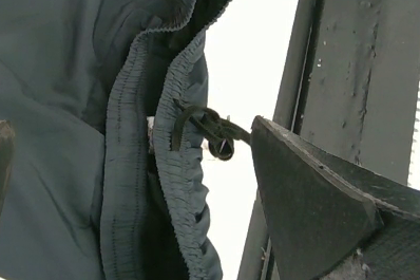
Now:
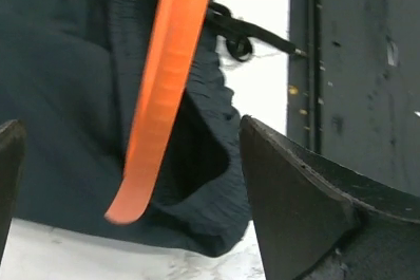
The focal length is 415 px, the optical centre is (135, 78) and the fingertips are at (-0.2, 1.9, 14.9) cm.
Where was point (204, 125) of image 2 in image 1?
[173, 236]
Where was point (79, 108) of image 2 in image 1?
[66, 184]
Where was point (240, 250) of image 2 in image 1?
out of view
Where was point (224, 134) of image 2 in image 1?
[189, 245]
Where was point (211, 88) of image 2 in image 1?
[188, 188]
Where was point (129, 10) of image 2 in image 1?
[128, 96]
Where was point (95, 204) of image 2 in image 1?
[66, 275]
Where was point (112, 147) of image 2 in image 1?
[90, 223]
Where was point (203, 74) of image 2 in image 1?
[183, 173]
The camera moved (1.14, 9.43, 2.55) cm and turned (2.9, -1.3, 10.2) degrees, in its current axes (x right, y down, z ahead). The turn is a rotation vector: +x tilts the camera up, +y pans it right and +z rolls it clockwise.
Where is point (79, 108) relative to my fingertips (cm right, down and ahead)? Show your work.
Same point in image 1: (66, 184)
Lens distortion: small
With the camera's turn undone = (66, 184) rotated by (-2.9, 1.3, -10.2) degrees = (97, 216)
Disparity in y = 216 − 108 = 108 px
Pixels from centre = 216 − 78 = 138 px
Depth = (focal length × move down − pixels from centre × move ahead) ÷ disparity = (415 × 9.43 − 138 × 2.55) ÷ 108 = (3913.45 − 351.9) ÷ 108 = 3561.55 ÷ 108 = 33.0 cm
Right of the camera = (x − centre x) × depth ÷ focal length = (79 − 135) × 33.0 ÷ 415 = -4.5 cm
Down from the camera = (y − centre y) × depth ÷ focal length = (108 − 78) × 33.0 ÷ 415 = 2.4 cm
Offset = (right, down, depth) − fingertips = (-4.5, 2.4, 33.0) − (-0.2, 1.9, 14.9) = (-4.3, 0.5, 18.1) cm
If I closed now, would that point be between the fingertips? no
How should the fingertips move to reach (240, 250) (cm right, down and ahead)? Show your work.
Same point in image 1: out of view, so can't triangulate
Depth ≈ 32.5 cm
Right of the camera = (x − centre x) × depth ÷ focal length = (240 − 135) × 32.5 ÷ 415 = 8.2 cm
Down from the camera = (y − centre y) × depth ÷ focal length = (250 − 78) × 32.5 ÷ 415 = 13.5 cm
Offset = (right, down, depth) − fingertips = (8.2, 13.5, 32.5) − (-0.2, 1.9, 14.9) = (8.4, 11.6, 17.6) cm
If I closed now, would that point be between the fingertips? no
